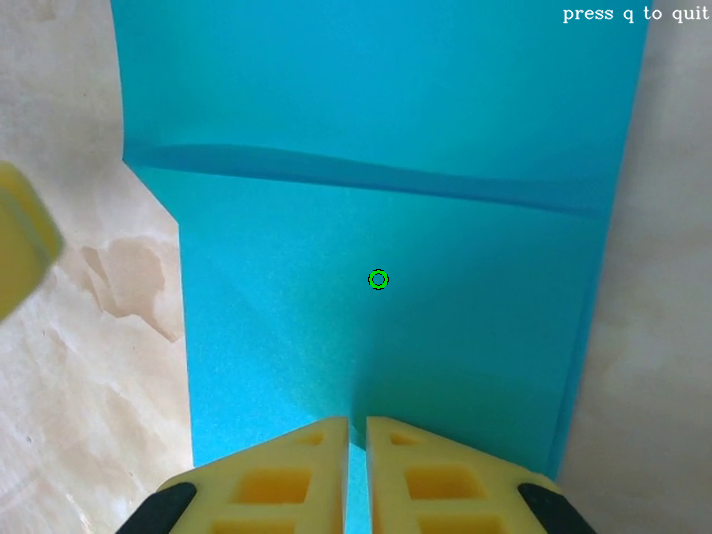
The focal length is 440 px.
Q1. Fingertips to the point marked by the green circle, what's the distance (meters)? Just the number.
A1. 0.035

